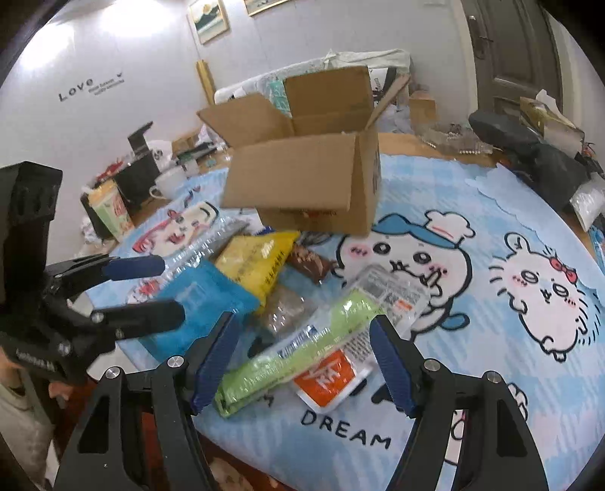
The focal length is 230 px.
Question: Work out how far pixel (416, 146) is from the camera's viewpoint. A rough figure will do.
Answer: ~17 in

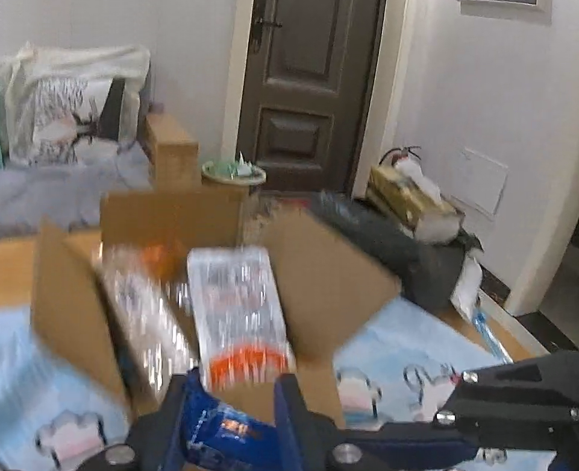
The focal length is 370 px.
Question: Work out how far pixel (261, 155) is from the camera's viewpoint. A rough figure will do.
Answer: ~86 in

